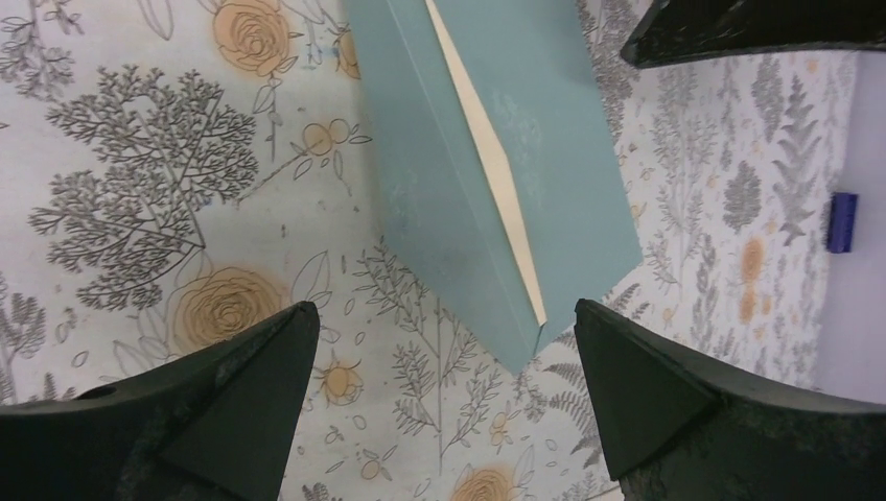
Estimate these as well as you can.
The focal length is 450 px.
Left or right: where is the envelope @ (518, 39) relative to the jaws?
right
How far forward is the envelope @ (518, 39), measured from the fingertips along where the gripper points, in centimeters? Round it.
15
